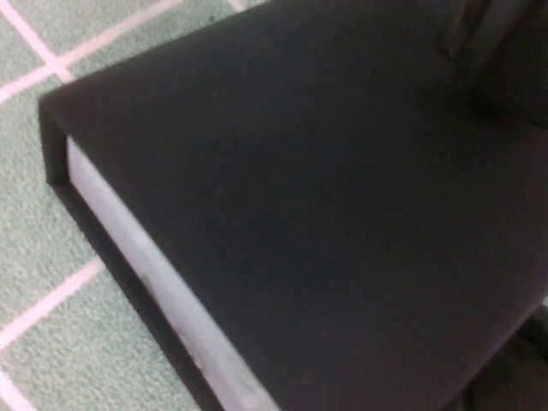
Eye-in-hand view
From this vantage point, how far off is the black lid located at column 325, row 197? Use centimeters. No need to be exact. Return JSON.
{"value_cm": 8}

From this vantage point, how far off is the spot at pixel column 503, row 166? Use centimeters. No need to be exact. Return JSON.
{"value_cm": 10}

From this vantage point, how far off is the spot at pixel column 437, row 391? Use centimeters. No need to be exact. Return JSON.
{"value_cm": 7}

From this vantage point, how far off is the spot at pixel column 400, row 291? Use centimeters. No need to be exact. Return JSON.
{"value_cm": 8}

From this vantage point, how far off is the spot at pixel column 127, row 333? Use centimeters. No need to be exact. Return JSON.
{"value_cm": 10}

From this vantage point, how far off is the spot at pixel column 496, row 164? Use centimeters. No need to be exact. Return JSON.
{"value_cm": 10}

